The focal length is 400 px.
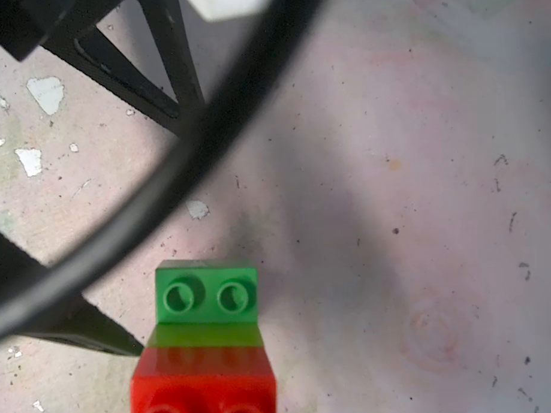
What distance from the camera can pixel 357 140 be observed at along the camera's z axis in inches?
9.25

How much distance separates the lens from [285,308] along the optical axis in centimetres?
22.9

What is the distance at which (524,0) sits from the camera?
249mm

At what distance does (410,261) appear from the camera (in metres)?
0.24

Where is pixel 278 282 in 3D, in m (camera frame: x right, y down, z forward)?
(0.000, 0.040, 0.228)

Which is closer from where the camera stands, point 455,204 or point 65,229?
point 65,229

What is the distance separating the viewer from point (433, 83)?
9.50 inches

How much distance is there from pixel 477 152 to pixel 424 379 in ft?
0.39

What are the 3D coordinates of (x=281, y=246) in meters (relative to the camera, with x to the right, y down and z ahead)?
(0.002, 0.021, 0.228)

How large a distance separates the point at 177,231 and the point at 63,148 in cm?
7.6

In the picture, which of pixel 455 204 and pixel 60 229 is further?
pixel 455 204

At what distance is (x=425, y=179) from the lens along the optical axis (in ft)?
0.79

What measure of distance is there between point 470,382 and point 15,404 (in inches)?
10.05

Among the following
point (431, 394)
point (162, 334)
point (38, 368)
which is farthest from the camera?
point (431, 394)

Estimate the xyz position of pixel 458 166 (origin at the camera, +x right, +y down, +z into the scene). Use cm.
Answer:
(9.5, -2.0, 24.4)

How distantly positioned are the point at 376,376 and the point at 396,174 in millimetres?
105

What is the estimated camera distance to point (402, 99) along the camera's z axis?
0.783ft

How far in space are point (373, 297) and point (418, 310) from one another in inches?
1.00

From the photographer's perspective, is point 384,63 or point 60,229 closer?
point 60,229

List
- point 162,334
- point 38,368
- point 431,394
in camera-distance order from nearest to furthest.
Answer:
point 162,334 < point 38,368 < point 431,394

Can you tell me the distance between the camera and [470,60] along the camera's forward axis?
0.24 meters

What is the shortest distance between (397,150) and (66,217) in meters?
0.18

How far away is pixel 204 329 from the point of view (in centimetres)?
10.3
